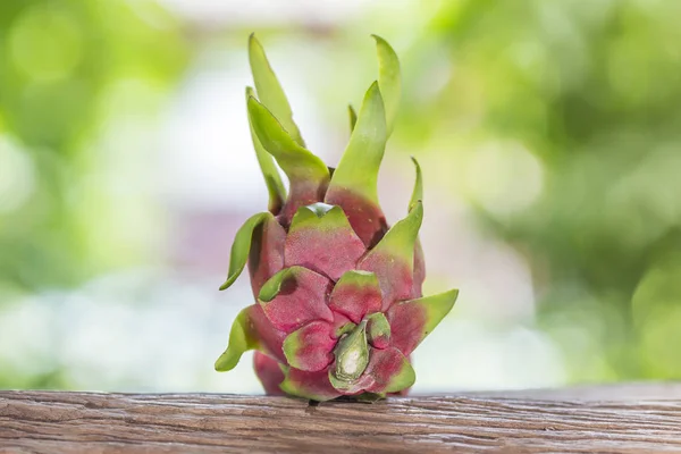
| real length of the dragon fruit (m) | 0.16 |
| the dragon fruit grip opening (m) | 0.08 |
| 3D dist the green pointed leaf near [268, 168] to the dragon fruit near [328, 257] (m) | 0.06 |
